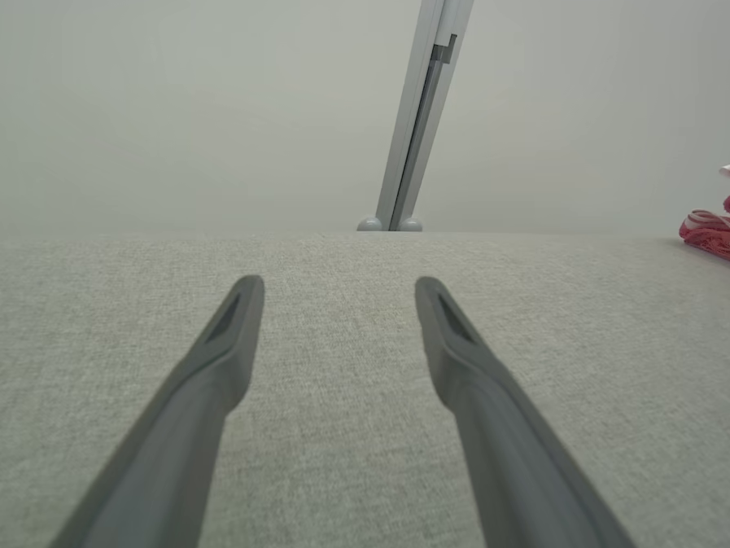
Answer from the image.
Looking at this photo, would you say the spot at pixel column 668, row 468 is nearer to the camera than the spot at pixel column 323, row 26? Yes.
Is the gap between the camera and the spot at pixel column 298, row 120 smaller than 10 inches? No.
Is the gap between the camera and the spot at pixel column 399, row 348 smaller than 20 inches? Yes.
how far away is the spot at pixel column 391, row 474 from the camera in this shot
Round it. Reply in plain English. From the lens, the spot at pixel column 391, row 474 is about 5 inches away.
Where along the depth axis is the spot at pixel column 54, row 104, counting from the camera? Round it. Reply in plain English. The z-distance from the camera to the spot at pixel column 54, row 104 is 17 inches.
